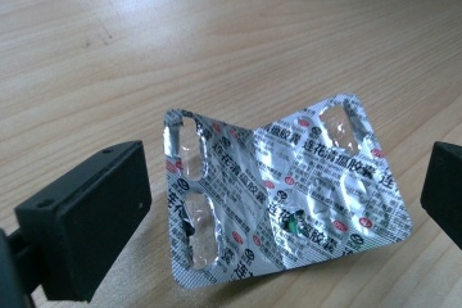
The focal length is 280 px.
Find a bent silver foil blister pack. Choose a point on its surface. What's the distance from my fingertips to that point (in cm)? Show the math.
Where the fingertips would meet: pixel (291, 172), depth ≈ 11.4 cm
Bent silver foil blister pack: pixel (293, 185), depth ≈ 10.6 cm
Ahead = object depth − fingertip depth = 10.6 − 11.4 = -0.8 cm
Right of the fingertips ≈ 0.0 cm
Down from the fingertips ≈ 0.4 cm
Distance = √(ahead² + right² + down²) = √((-0.8)² + 0.0² + 0.4²) = 0.9 cm
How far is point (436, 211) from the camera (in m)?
0.086
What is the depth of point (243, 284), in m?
0.098
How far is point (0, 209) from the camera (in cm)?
10.2
